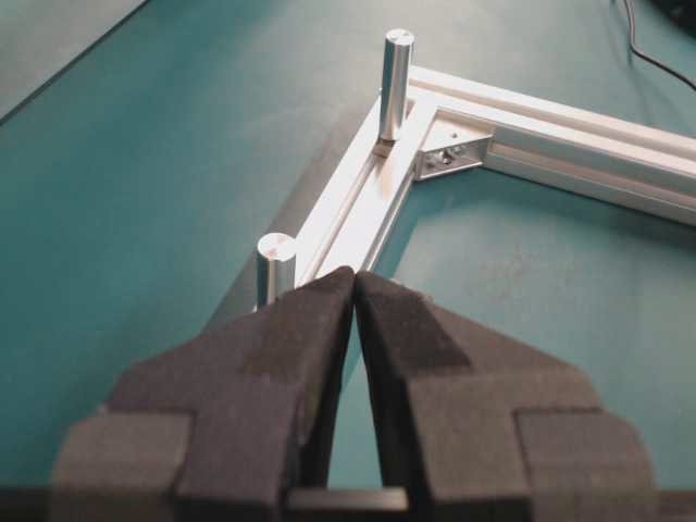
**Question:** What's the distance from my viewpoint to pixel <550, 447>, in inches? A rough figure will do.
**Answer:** About 3 in

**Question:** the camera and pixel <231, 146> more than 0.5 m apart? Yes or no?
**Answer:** No

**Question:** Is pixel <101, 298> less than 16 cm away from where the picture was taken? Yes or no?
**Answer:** No

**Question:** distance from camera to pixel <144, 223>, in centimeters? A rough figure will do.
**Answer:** About 32 cm

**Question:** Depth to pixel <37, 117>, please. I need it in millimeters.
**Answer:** About 372 mm

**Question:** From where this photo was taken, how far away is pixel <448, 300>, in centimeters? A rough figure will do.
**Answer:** About 30 cm

